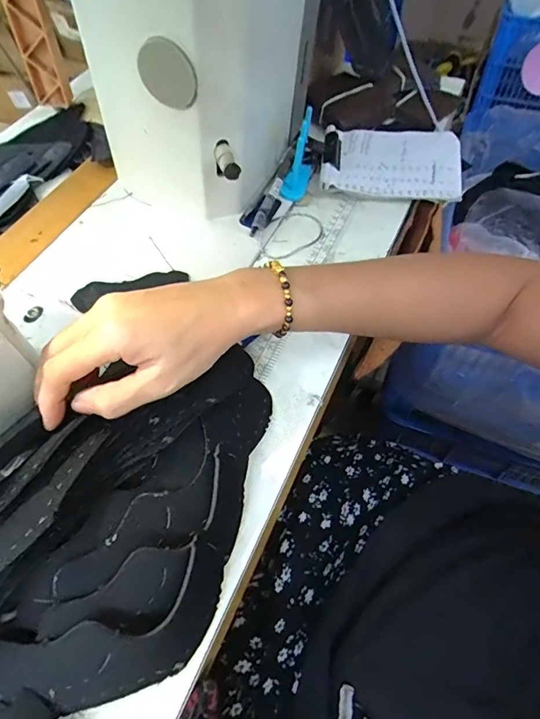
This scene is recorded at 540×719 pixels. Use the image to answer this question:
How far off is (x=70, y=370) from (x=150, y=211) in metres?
0.26

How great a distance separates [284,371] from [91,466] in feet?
0.53

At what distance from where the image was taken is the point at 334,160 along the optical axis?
1.565ft

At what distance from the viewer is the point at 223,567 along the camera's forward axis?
269mm

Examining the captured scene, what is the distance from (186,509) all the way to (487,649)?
21.2cm

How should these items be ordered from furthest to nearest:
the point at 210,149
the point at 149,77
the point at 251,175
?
the point at 251,175, the point at 210,149, the point at 149,77

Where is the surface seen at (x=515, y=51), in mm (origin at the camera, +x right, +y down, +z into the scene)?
(856, -1074, 1513)

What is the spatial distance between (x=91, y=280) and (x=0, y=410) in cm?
16.4

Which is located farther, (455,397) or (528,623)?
(455,397)

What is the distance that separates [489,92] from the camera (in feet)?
5.34

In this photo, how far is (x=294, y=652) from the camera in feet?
1.30

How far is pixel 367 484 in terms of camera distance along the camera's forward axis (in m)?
0.50

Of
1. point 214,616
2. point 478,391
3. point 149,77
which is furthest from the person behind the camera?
point 478,391

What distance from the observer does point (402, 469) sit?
1.622 feet

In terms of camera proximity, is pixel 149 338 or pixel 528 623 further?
pixel 528 623

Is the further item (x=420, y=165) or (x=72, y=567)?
(x=420, y=165)

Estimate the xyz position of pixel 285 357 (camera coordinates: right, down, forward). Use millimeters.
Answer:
(13, -2, 365)

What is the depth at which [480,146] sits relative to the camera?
1105 millimetres

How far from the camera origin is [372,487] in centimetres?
49.4

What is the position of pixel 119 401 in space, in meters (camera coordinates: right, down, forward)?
(-0.083, 0.023, 0.239)

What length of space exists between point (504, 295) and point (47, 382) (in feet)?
0.99

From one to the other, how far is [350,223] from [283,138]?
131 millimetres

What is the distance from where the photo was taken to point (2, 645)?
240mm
